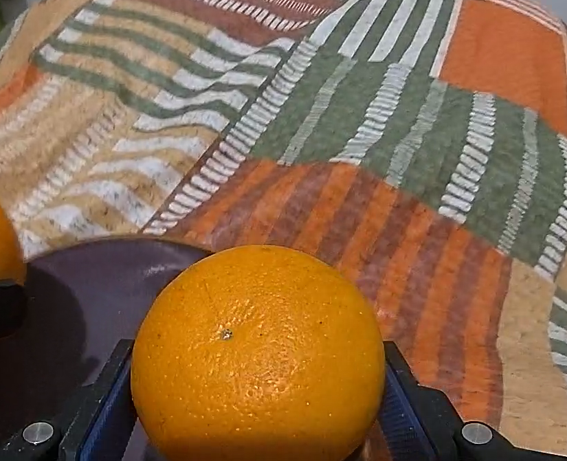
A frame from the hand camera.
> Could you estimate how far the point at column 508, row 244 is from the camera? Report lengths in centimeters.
roughly 21.0 cm
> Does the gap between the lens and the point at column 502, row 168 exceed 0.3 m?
no
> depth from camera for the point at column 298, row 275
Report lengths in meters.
roughly 0.097 m
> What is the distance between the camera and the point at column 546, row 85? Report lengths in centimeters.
roughly 28.2 cm
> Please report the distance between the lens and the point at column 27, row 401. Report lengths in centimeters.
roughly 13.3 cm
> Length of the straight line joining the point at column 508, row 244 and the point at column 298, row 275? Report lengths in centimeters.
roughly 16.5 cm
